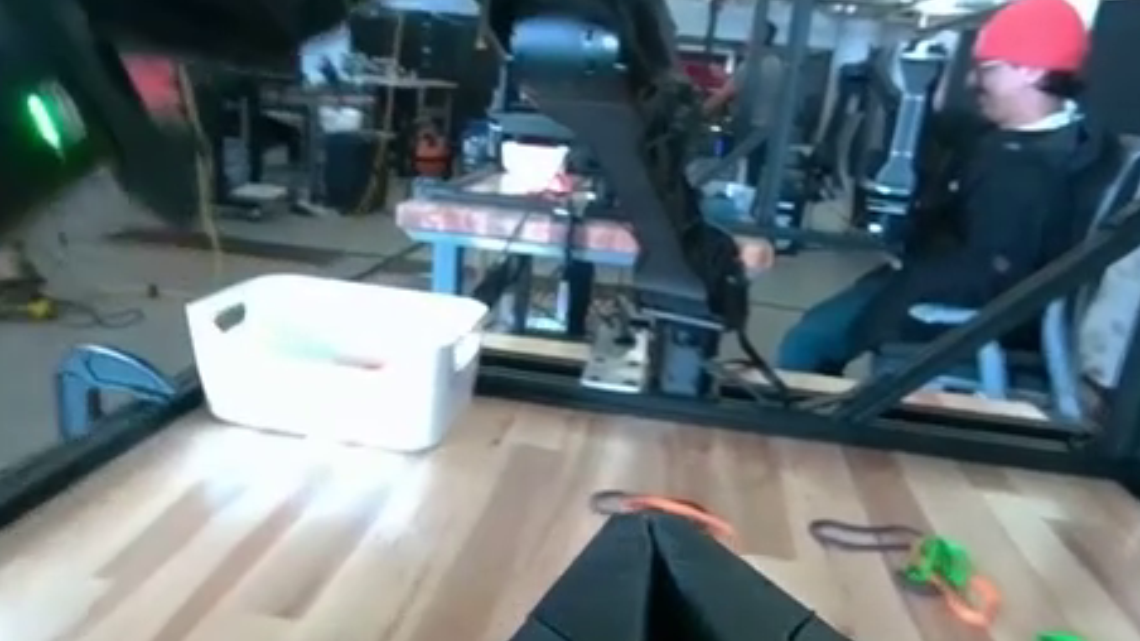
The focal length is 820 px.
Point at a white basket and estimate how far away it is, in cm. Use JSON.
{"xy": [379, 394], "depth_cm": 56.8}
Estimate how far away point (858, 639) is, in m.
0.425
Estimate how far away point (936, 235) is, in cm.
185.0
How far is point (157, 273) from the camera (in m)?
4.036
